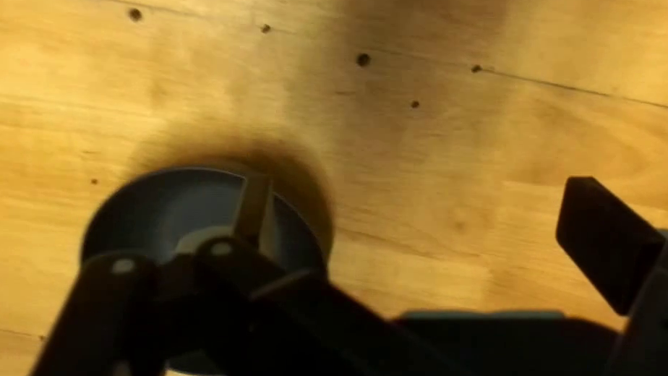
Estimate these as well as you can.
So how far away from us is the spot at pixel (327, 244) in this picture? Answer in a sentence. It's about 42cm away.
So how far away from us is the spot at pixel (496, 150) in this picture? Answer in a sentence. It's about 38cm away.
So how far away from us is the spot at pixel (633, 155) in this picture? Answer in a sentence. It's about 38cm away.
